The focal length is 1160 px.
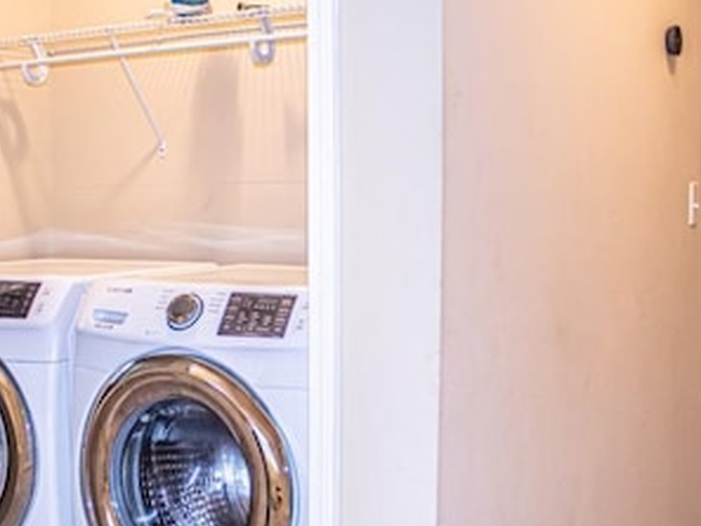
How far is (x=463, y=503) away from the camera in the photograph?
6.75ft

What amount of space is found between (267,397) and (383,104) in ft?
2.06

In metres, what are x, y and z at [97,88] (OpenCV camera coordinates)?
(-0.75, -0.52, 3.40)

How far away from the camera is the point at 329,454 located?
2.04m

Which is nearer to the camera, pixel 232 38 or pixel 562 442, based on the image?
pixel 562 442

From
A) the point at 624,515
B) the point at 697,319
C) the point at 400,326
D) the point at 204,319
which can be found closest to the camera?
the point at 400,326

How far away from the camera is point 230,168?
317 centimetres

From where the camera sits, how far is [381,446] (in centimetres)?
201

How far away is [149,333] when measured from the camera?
2390 mm

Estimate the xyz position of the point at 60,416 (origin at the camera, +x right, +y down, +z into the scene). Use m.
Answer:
(-0.66, 0.35, 2.57)

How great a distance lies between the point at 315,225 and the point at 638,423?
127cm

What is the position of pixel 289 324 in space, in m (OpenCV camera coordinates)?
(-0.12, 0.12, 2.25)

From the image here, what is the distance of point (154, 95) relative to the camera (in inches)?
130

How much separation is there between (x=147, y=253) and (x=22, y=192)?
17.8 inches

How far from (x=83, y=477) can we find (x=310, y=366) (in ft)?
2.37

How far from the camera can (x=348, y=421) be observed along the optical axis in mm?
2042

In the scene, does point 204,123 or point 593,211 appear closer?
point 593,211

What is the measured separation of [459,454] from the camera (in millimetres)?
2034

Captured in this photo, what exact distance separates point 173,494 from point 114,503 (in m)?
0.14

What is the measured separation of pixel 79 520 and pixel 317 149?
1.07 metres

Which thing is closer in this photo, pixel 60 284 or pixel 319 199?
pixel 319 199

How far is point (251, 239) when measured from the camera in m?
3.15

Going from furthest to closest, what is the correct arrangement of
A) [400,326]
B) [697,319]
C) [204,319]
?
[697,319], [204,319], [400,326]
